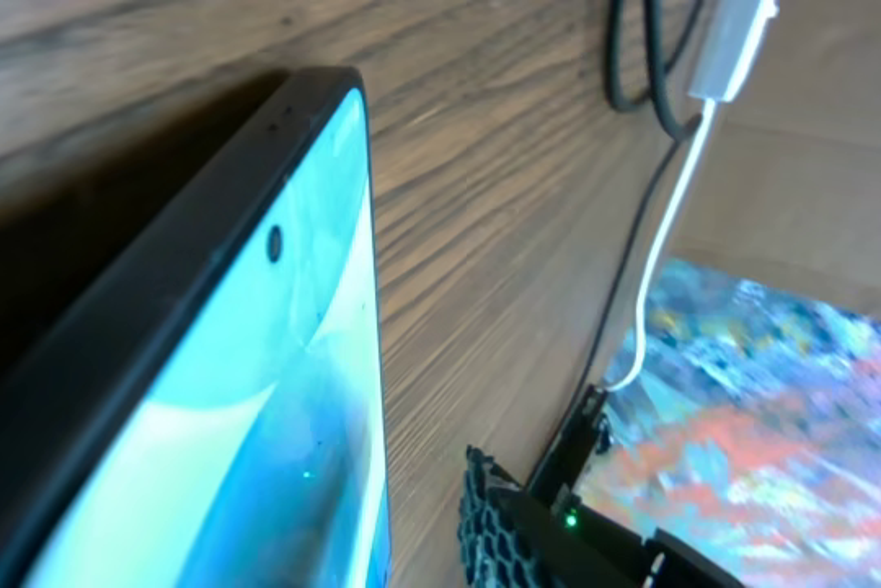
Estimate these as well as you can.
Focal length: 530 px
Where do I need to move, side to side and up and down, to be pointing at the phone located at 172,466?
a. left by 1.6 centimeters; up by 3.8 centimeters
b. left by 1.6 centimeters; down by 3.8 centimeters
a. left by 1.6 centimeters; up by 3.8 centimeters
